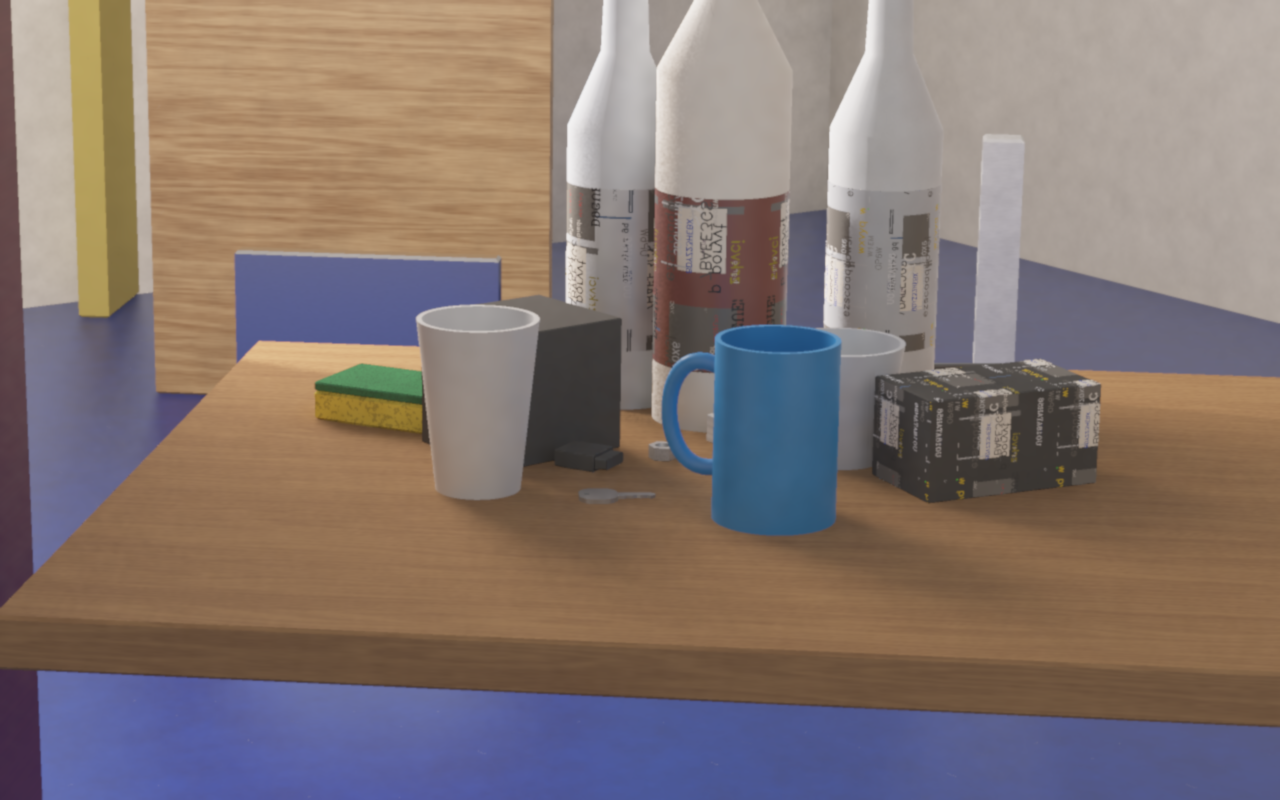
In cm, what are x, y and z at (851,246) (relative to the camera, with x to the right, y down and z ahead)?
(14.2, -10.3, 193.2)

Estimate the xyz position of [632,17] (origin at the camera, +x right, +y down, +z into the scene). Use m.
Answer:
(-0.005, -0.252, 1.901)

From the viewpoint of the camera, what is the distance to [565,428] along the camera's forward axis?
5.959 feet

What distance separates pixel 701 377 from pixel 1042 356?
3010 mm

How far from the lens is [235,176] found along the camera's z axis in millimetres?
4396

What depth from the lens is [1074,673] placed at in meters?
1.463

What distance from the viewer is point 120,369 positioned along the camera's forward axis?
464.3cm

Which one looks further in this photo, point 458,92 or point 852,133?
point 458,92

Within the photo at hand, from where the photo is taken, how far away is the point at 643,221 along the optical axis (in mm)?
1914

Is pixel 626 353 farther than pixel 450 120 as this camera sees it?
No

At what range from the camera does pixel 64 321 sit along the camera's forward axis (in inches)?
195.65

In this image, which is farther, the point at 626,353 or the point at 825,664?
the point at 626,353

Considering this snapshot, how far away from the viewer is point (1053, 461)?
1.767 meters

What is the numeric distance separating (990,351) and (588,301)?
2.017 metres

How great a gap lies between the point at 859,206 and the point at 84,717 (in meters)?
1.494

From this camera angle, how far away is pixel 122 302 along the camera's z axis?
5.080 meters

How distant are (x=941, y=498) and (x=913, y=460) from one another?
29mm
